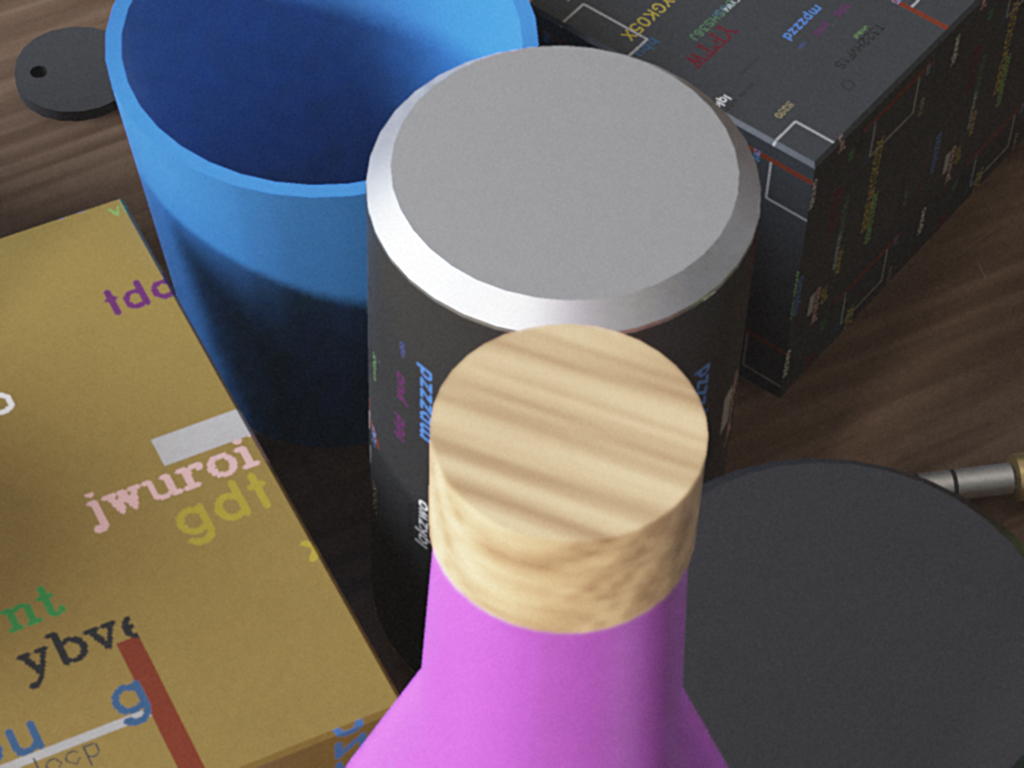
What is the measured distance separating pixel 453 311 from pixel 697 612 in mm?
66

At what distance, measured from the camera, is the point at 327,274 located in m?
0.559

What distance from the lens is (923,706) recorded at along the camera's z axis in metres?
0.446

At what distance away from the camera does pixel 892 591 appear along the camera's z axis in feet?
1.508

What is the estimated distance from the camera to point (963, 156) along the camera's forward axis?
64.3 cm

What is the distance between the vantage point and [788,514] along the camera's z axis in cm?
46.8

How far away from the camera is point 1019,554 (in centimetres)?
46.5

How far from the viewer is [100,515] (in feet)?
1.682

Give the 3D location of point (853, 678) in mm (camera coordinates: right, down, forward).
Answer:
(51, 44, 449)

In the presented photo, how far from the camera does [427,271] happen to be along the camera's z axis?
485 mm

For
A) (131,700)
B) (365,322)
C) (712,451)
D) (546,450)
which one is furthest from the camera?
(365,322)

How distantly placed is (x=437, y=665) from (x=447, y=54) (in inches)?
10.65

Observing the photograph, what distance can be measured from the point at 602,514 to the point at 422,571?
0.232m

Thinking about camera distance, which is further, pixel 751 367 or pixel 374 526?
pixel 751 367

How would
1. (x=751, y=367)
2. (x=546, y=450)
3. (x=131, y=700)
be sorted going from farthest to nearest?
(x=751, y=367) > (x=131, y=700) > (x=546, y=450)

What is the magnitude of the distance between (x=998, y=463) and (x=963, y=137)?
0.072 m

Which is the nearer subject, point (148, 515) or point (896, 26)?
point (148, 515)

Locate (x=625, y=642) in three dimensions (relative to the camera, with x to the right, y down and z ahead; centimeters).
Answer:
(1.3, 2.9, 33.3)

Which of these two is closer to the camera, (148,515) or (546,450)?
(546,450)

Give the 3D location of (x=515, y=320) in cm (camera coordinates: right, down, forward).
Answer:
(0.1, -1.0, 48.0)

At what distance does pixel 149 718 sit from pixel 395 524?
75 millimetres

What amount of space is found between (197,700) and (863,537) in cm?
11.2

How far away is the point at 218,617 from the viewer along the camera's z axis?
500 mm
